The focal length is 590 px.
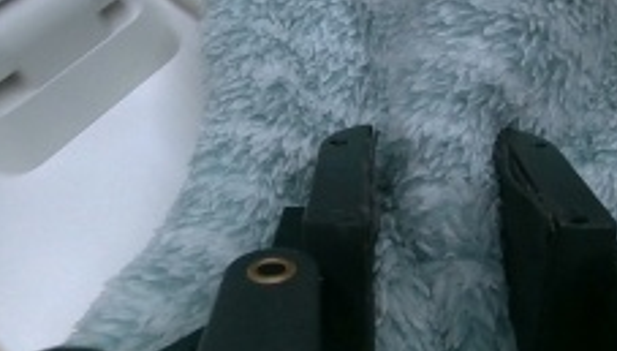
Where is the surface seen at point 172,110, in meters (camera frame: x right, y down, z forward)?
(-0.033, -0.016, 0.149)

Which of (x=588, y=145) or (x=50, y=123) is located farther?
(x=50, y=123)

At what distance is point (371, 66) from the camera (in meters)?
0.11

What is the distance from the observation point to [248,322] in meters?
0.06

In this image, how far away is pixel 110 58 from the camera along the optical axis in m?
0.14

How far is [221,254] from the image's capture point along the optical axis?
93 mm

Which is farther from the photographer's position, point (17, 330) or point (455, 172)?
point (17, 330)

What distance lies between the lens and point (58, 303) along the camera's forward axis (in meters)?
0.13

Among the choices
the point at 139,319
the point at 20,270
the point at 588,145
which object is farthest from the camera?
the point at 20,270

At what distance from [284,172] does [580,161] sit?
57 mm

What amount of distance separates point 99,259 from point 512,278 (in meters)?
0.09

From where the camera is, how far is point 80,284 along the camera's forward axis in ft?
0.42

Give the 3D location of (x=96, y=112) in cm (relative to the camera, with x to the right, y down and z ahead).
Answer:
(-5.0, -1.5, 14.6)

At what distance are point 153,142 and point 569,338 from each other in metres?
0.10

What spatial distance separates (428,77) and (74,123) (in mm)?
88

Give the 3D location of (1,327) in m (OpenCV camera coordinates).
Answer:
(-0.060, 0.030, 0.126)

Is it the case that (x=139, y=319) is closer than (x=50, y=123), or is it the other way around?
(x=139, y=319)

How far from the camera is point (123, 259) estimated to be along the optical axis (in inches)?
5.15

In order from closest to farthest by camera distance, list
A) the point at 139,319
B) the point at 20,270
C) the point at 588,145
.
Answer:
the point at 139,319 → the point at 588,145 → the point at 20,270

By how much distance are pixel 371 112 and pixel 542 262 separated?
0.04m

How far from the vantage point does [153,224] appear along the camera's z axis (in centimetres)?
13.5

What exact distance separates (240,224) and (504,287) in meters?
0.04

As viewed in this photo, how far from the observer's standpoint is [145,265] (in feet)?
0.30
